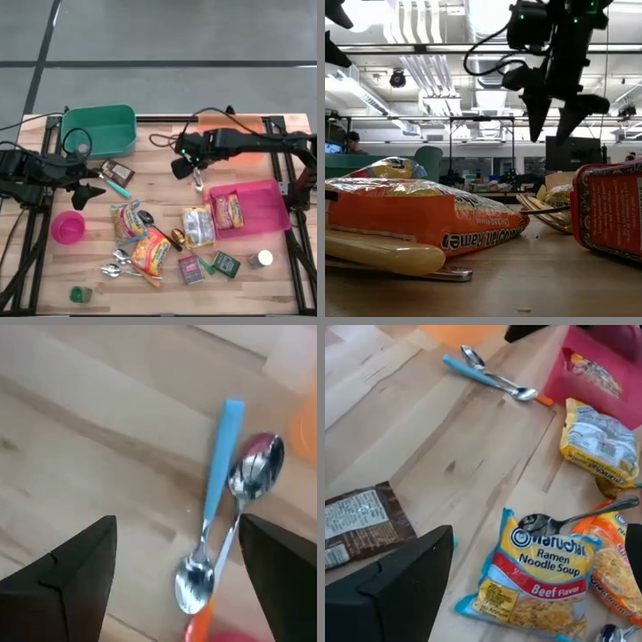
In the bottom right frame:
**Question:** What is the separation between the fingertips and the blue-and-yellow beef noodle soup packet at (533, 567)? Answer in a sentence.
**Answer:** The Euclidean distance from the gripper fingertips to the blue-and-yellow beef noodle soup packet at (533, 567) is 17.9 cm.

